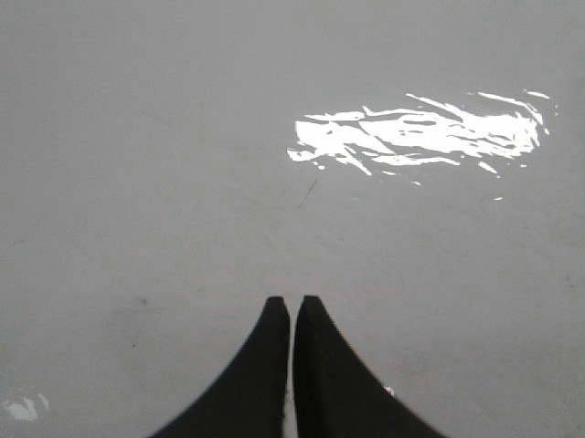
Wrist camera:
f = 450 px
- Out of the spot at (252, 414) and the spot at (34, 78), which is closer in?
= spot at (252, 414)
- How far off is the spot at (63, 38) from whoever took this picture in mm? Number only.
= 238
- Along the viewing direction, how far away is the spot at (343, 402) in mm? Number only.
= 70
- I want to know how far the spot at (265, 48) is from the camera. Answer in mm. Number only.
= 240
